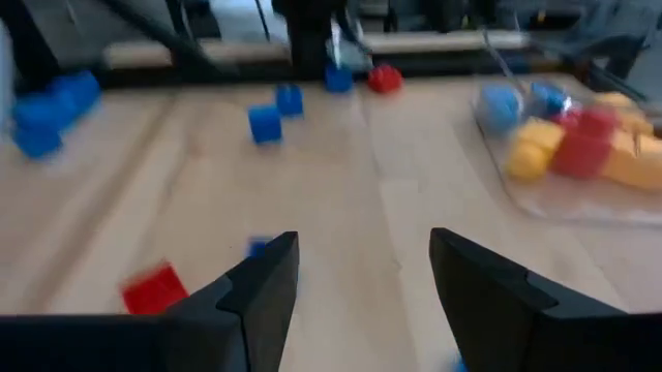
If the small blue block seen at x=263, y=114 is handed over to where the yellow block seen at x=539, y=135 sits, which way does it travel in the image, left or right? -> right
Moving sideways at a steady speed, the red block seen at x=155, y=289 would exit the picture slowest by heading which way, right or left? -> right
If a background remover erased everything farther away than the nearer of the small blue block seen at x=263, y=114 and the red block seen at x=155, y=289, would the small blue block seen at x=263, y=114 be erased? -> yes
If the photo were rotated 90 degrees clockwise, which would be further left: the small blue block seen at x=263, y=114 or the red block seen at x=155, y=289? -> the red block
Supposing the image were spun a quarter turn four times, would the yellow block seen at x=539, y=135 lie to the left or right of the red block seen at x=155, y=289? -> right
Scanning the photo bottom row first and moving up, which gets encountered later, the yellow block seen at x=539, y=135 or the red block seen at x=155, y=289? -> the yellow block
